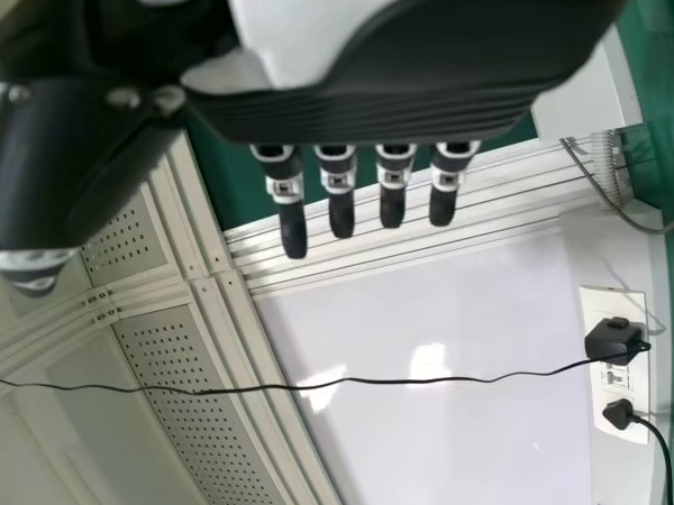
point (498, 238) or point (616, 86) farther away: Point (498, 238).
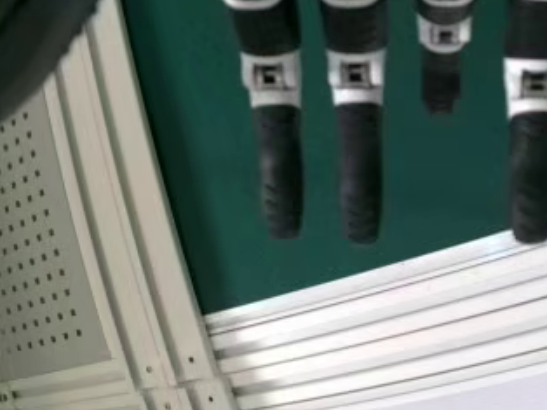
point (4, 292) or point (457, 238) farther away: Point (4, 292).
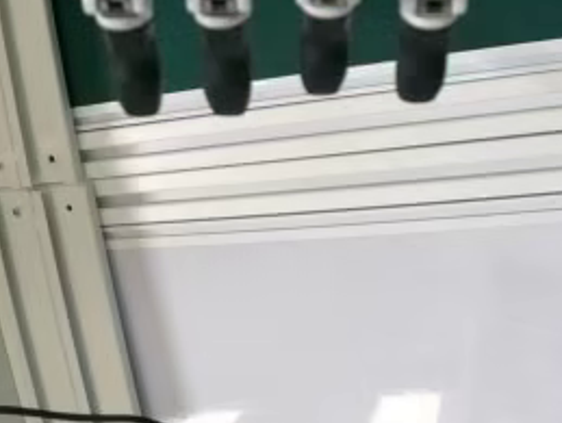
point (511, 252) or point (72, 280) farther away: Point (72, 280).
